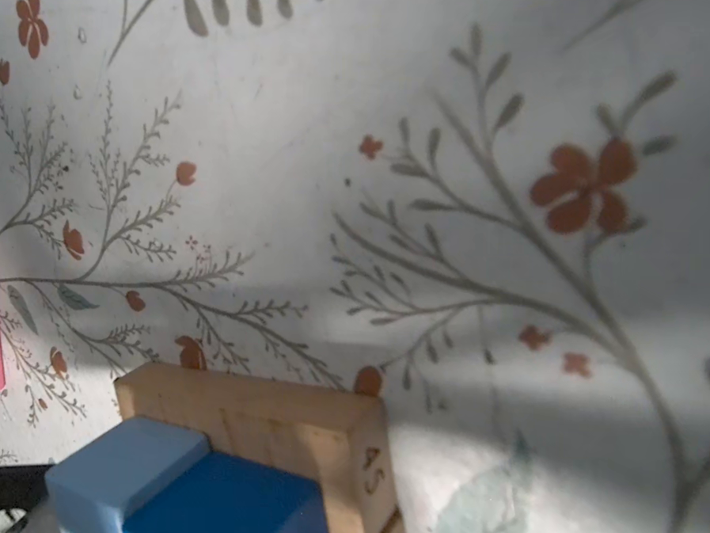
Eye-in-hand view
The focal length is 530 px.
1. Checking: how far is the dark blue wooden cube seen at x=223, y=531 from my camera right now? Reply in plain English.
Its depth is about 96 millimeters.
2. Is the distance from the camera to the surface at x=192, y=429 smaller than the distance from the camera to the surface at x=690, y=163? (yes/no)
no
3. I'd like the distance from the camera to the surface at x=558, y=449. Reply in plain English.
Depth: 100 millimeters.
4. Need to know how much deeper the surface at x=243, y=317 is than the surface at x=690, y=302. Reply in plain English.
40 millimeters behind.
5. Quick one: depth of the surface at x=582, y=173? Reply in plain English.
88 millimeters.
6. Where along the depth axis is the surface at x=701, y=514, counting from the camera? Reply in plain English.
Around 93 millimeters.
